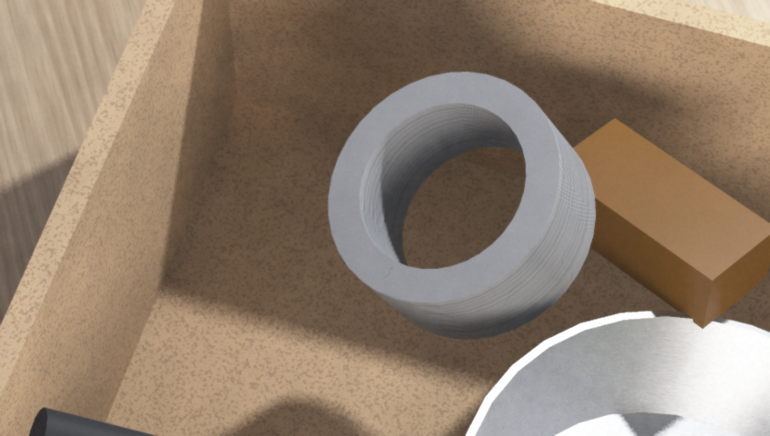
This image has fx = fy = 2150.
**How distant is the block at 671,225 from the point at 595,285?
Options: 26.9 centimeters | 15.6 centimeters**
15.6 centimeters

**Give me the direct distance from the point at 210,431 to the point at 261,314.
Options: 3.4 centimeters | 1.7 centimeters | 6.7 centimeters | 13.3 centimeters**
6.7 centimeters

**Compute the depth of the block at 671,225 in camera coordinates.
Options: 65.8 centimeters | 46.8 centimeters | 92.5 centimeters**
92.5 centimeters

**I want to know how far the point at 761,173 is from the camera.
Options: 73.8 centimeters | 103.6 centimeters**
103.6 centimeters

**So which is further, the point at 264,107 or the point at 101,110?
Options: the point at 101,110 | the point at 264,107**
the point at 264,107

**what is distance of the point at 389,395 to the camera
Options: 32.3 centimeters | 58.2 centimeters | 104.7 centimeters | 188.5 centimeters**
104.7 centimeters

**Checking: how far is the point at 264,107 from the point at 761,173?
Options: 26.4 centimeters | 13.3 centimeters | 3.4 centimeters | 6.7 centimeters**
26.4 centimeters

